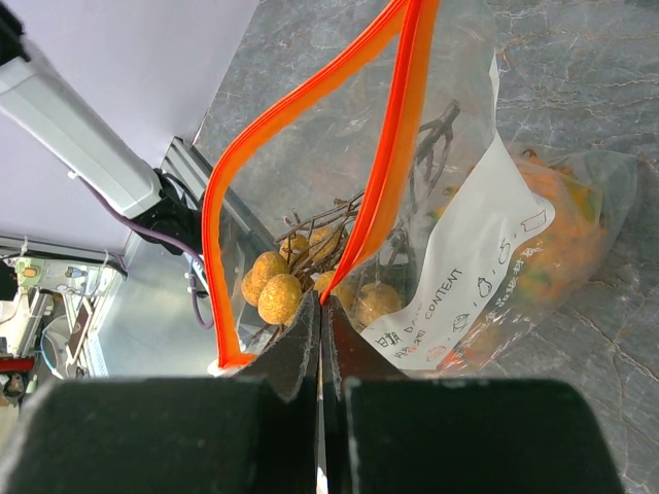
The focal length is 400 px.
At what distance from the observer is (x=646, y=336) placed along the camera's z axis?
260 millimetres

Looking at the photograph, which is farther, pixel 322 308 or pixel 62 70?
pixel 62 70

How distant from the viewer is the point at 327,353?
93mm

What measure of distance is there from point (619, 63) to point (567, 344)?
0.213 meters

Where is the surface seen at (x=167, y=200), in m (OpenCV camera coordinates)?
(-0.199, -0.060, 0.499)

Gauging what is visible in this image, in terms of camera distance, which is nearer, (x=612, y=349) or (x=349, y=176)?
(x=612, y=349)

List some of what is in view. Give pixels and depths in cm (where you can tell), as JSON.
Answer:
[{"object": "zipper", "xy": [396, 135]}, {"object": "white label", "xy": [469, 268], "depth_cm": 17.1}]

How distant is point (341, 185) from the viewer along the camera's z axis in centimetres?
47.0

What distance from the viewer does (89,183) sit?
0.453m

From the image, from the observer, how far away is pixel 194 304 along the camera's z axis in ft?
2.040

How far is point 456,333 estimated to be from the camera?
0.184 m

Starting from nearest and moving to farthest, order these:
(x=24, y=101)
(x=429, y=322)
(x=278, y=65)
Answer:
(x=429, y=322) → (x=24, y=101) → (x=278, y=65)

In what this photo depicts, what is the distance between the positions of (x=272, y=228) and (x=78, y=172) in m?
0.231

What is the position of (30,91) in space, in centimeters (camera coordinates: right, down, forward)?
(-26.9, -14.2, 36.0)

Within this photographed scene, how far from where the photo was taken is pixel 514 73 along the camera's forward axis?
0.352 m

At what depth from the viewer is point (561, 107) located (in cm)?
32.1

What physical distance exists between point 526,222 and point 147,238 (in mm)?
475

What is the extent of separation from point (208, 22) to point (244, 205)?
380 mm
